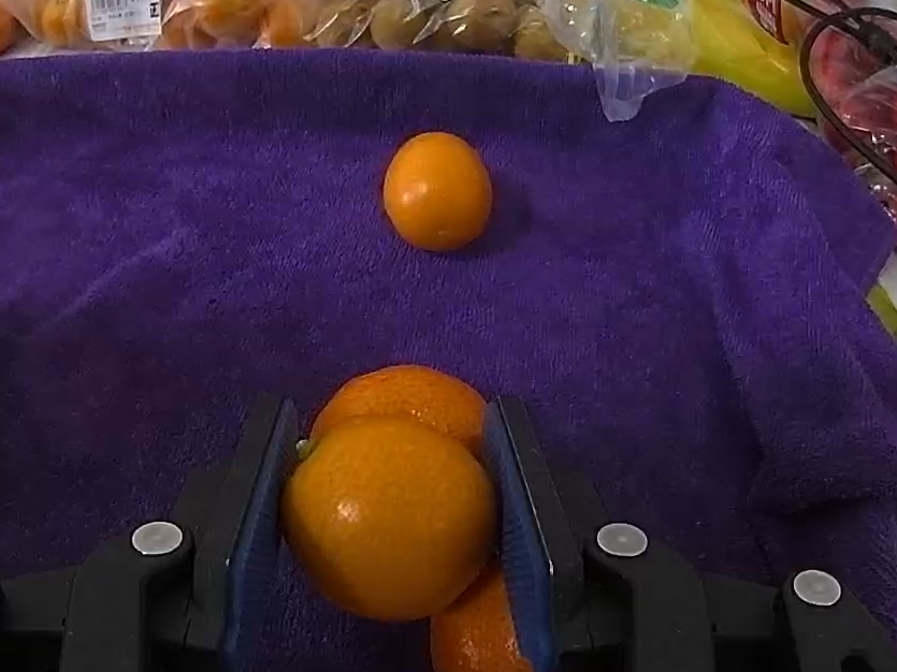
Q1. A helper must lay a rope straight from the camera to one object. Which requires the longest rope, the lone small orange at x=437, y=190 or the smooth orange at x=389, y=515?
A1. the lone small orange

Q2. Does the lone small orange at x=437, y=190 fail to be farther from the lens than the smooth orange at x=389, y=515?
A2. no

